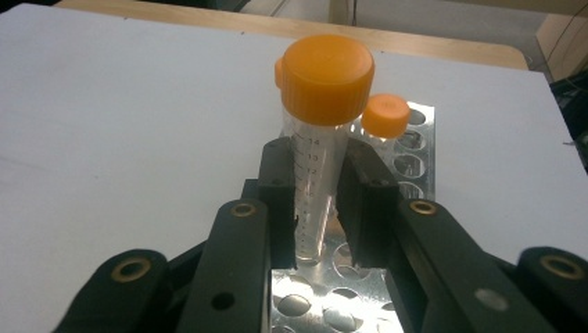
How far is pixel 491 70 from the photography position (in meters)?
0.375

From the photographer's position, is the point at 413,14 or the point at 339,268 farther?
the point at 413,14

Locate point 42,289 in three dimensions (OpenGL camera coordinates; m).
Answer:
(-0.177, -0.087, -0.211)

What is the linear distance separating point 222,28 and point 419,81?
1.041 ft

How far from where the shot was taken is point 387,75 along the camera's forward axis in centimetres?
37.0

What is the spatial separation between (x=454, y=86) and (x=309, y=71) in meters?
0.353

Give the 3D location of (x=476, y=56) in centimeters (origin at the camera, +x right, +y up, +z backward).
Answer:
(26.4, 15.9, -43.2)

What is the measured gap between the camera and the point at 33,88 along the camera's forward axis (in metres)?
0.360

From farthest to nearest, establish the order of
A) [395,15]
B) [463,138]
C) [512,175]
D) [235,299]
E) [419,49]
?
[395,15] > [419,49] > [463,138] > [512,175] > [235,299]

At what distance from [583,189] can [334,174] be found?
30.0 cm

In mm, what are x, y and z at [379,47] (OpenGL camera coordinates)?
(127, 175, -445)

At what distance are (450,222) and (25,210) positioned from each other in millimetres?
320

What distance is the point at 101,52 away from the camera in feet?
1.350

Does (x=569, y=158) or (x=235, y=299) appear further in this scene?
(x=569, y=158)

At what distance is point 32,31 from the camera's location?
449 mm

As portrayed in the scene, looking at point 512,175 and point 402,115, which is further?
point 512,175

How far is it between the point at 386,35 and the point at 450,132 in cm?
23.5

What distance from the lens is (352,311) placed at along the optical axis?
5.20 inches

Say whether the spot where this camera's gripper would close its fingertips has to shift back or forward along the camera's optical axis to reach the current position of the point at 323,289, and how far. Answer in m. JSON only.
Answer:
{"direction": "forward", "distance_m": 0.026}

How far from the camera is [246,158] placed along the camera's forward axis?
0.935ft

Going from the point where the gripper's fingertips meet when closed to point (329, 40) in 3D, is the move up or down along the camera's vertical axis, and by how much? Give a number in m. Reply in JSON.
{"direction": "up", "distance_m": 0.036}

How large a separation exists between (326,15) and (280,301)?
2.149 metres

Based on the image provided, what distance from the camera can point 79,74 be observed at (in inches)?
14.85

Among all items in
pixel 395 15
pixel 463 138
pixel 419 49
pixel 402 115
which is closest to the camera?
pixel 402 115

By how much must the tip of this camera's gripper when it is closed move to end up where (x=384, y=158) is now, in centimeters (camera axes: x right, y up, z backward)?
(4.8, 1.1, -7.4)

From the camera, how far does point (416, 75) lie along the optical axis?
37.0 cm

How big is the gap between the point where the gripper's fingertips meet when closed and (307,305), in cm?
6.0
